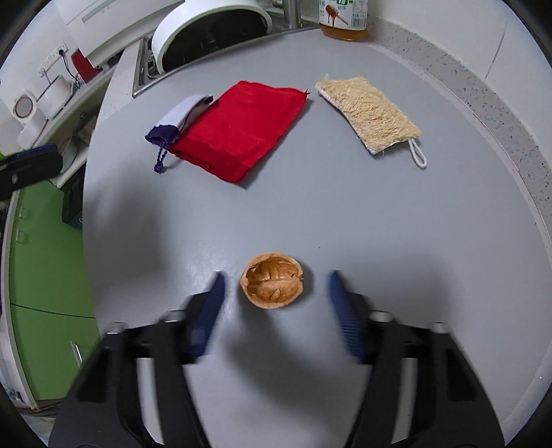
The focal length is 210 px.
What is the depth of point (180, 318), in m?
0.073
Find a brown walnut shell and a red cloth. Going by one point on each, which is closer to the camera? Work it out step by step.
Brown walnut shell: at (271, 280), depth ≈ 12.6 cm
Red cloth: at (246, 122), depth ≈ 18.1 cm
Comparison: 12.6 < 18.1
Answer: brown walnut shell
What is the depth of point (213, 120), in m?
0.186
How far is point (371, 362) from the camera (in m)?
0.061
